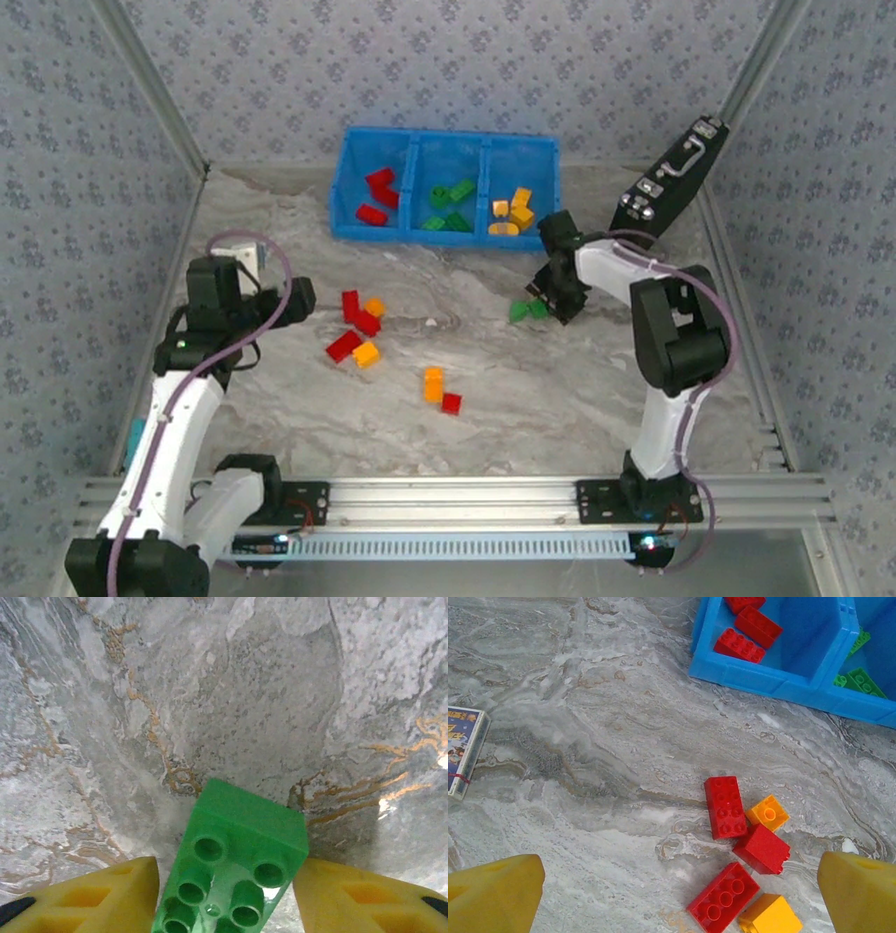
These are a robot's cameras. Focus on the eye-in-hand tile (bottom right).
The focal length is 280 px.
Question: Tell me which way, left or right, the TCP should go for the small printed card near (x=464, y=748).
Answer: Left

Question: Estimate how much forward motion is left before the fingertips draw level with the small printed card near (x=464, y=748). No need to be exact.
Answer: ~16 centimetres

